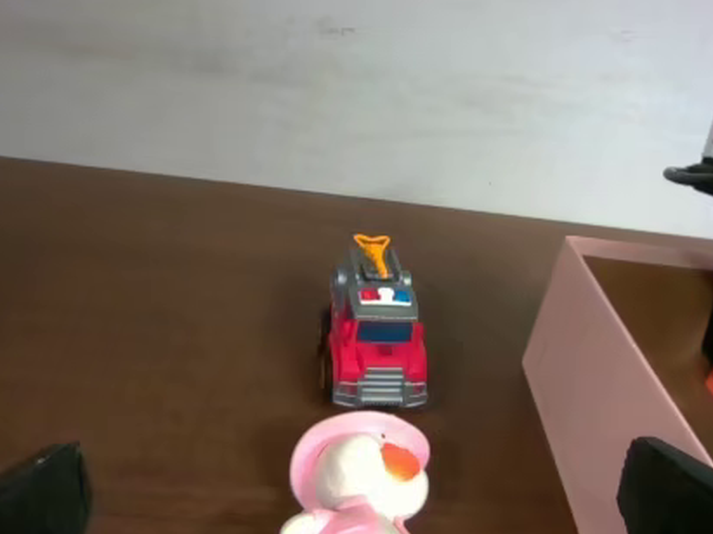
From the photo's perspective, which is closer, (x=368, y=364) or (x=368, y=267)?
(x=368, y=364)

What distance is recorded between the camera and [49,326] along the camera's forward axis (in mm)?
381

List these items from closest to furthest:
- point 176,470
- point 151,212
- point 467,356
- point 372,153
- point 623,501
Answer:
point 623,501 → point 176,470 → point 467,356 → point 151,212 → point 372,153

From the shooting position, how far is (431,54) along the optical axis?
0.556m

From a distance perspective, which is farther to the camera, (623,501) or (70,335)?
(70,335)

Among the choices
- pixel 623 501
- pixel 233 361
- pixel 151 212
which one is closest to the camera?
pixel 623 501

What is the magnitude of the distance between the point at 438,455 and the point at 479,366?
0.091 metres

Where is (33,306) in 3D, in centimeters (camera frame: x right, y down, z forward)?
(-23.0, 2.8, 40.0)

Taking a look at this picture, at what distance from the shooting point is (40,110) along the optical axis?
1.961 feet

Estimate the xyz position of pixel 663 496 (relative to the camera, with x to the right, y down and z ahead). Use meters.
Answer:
(0.045, 0.034, 0.082)

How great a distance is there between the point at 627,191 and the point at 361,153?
0.969 feet

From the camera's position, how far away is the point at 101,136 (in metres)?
0.609

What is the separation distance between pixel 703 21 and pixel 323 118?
37.7 cm

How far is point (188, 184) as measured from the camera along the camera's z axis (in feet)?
2.013

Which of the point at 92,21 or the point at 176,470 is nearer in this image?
the point at 176,470

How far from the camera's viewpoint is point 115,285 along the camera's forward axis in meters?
0.433

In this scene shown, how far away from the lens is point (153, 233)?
1.677ft

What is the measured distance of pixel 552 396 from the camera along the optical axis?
13.46 inches

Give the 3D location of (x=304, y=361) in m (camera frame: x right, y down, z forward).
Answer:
(-0.035, 0.063, 0.378)

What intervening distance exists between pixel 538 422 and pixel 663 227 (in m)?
0.397

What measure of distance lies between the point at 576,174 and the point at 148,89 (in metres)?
0.463

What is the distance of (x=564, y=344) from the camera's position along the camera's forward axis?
1.094 feet

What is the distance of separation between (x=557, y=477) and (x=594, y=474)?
3.9 cm
